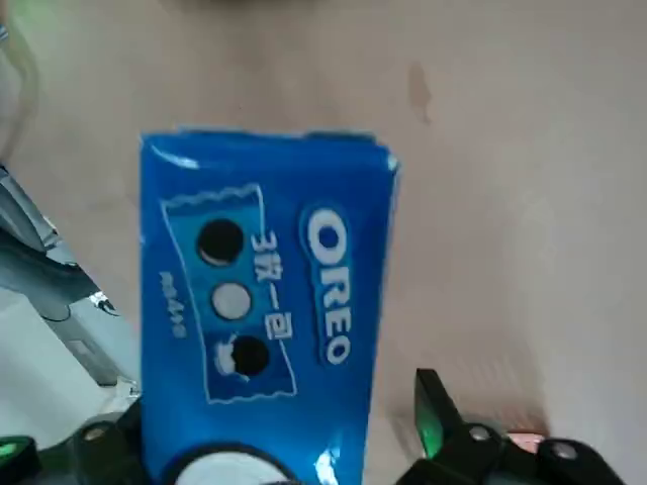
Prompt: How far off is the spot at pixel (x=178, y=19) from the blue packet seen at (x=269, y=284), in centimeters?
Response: 50.6 centimeters

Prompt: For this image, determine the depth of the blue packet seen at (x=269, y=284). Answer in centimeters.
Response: 8.3 centimeters

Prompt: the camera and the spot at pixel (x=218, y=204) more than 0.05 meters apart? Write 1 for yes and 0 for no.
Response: 1

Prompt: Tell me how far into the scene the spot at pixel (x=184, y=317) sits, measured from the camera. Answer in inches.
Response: 3.2 inches

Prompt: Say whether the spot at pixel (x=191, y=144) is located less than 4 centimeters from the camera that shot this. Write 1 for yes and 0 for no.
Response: 0

